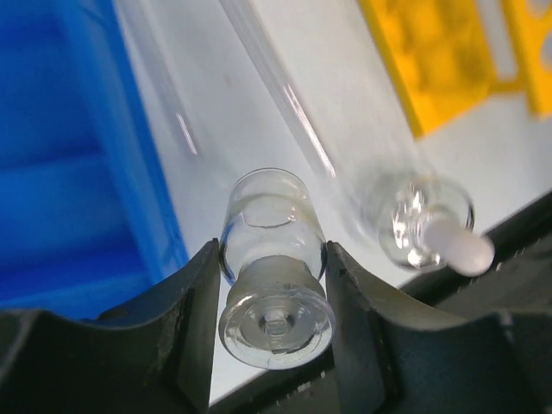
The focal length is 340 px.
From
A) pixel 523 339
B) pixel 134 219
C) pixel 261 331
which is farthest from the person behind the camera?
pixel 134 219

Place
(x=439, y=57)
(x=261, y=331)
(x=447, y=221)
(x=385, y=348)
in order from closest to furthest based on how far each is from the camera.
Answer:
1. (x=385, y=348)
2. (x=261, y=331)
3. (x=447, y=221)
4. (x=439, y=57)

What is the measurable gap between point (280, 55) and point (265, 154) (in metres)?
0.08

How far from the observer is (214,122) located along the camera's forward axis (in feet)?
0.88

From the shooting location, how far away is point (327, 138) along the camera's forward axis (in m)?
0.28

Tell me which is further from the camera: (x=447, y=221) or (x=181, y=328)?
(x=447, y=221)

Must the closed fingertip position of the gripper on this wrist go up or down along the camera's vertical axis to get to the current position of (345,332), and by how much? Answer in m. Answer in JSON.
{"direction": "down", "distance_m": 0.018}

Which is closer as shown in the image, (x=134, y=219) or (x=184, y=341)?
(x=184, y=341)

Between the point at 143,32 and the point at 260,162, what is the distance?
12.9cm

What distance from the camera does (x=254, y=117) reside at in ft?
0.89

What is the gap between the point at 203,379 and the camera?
0.333 feet

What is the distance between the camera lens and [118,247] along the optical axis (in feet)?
0.94

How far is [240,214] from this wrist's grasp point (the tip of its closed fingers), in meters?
0.02

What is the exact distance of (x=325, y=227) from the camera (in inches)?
12.09

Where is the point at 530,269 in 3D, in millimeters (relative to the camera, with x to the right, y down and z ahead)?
(260, 62, 344)

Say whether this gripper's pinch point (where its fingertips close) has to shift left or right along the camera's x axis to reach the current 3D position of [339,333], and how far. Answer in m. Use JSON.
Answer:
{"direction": "right", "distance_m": 0.022}

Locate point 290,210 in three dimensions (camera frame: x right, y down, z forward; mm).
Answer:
(5, 0, 151)

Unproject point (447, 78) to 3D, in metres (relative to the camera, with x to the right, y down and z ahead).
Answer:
(0.133, -0.104, 0.265)

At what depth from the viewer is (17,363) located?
0.114 feet

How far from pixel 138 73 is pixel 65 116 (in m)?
0.06

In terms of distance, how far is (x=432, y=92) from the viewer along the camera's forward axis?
268mm

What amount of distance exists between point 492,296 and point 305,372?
0.693ft

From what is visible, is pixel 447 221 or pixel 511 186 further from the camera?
pixel 511 186

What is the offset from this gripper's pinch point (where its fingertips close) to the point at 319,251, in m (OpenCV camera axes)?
(0.019, 0.000, -0.003)

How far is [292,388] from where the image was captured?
1.182 feet

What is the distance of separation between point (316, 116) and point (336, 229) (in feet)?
0.34

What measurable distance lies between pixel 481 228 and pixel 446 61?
0.17m
